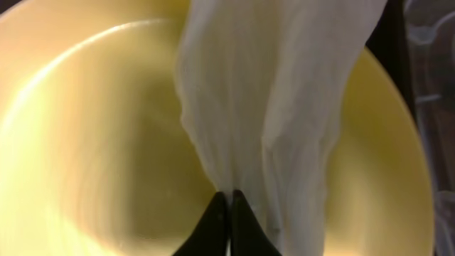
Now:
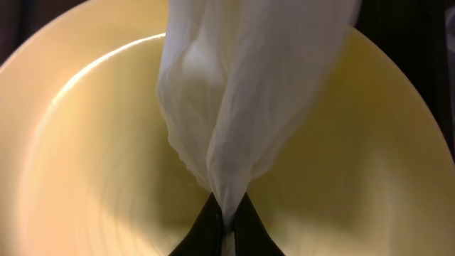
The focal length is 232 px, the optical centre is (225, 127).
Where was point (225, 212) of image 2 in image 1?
on the gripper
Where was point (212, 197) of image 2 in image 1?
on the gripper
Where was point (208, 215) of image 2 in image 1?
on the gripper
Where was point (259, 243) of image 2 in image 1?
on the gripper
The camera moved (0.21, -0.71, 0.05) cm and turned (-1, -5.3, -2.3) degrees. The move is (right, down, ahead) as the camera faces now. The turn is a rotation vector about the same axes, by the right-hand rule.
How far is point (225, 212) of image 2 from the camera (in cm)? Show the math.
In image 1: it moves with the camera, so can't triangulate
Depth by eye: about 8.1 cm
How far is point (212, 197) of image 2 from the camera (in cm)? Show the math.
In image 1: it moves with the camera, so can't triangulate
Depth by eye: about 8.7 cm
